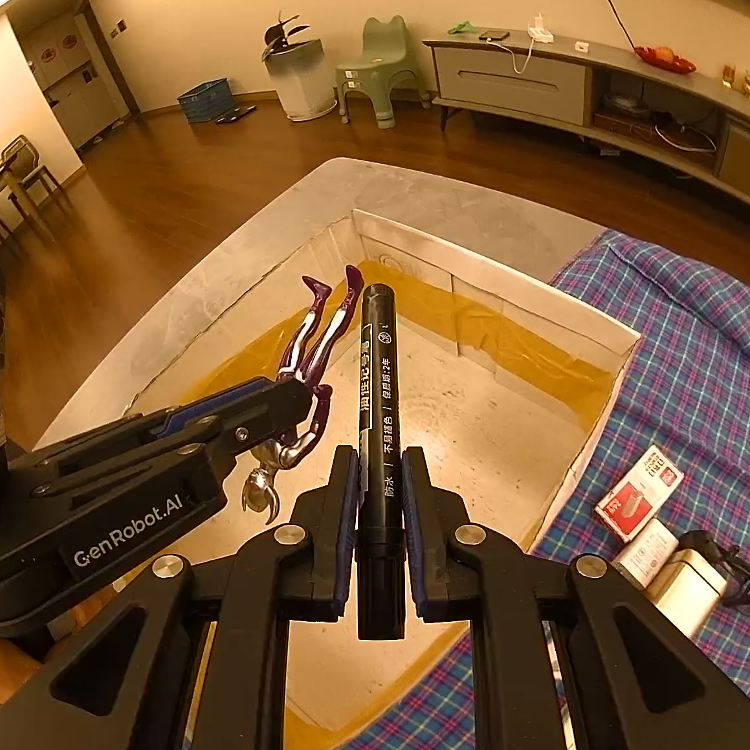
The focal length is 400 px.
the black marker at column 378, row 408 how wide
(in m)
around 0.012 m

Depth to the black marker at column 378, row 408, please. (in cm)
around 12.7 cm

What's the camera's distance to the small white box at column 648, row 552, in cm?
around 19.2 cm

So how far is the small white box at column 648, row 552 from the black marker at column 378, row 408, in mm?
around 220 mm

